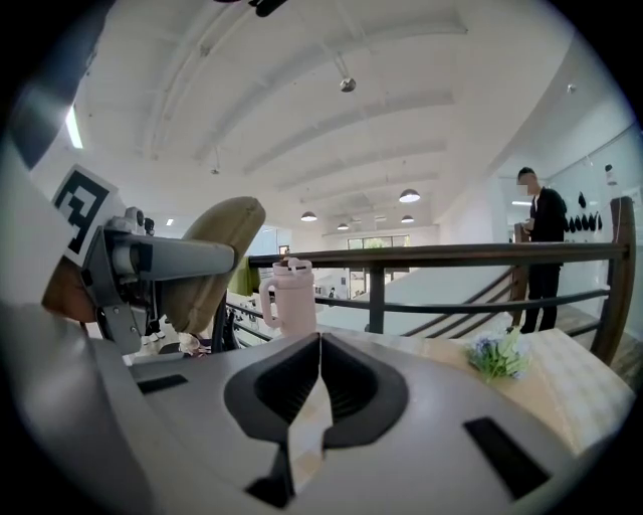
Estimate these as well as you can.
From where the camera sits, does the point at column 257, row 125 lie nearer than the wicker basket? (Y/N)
I don't see a wicker basket.
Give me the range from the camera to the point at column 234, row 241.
0.13 m.
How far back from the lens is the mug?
It's 0.30 m away.
